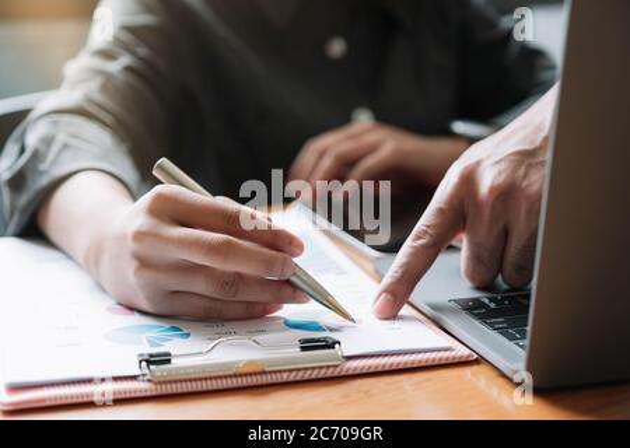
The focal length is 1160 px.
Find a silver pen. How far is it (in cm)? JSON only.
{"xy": [297, 276], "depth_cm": 61.0}
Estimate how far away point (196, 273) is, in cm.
60.8
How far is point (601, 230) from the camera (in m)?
0.52
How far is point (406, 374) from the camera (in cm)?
56.6
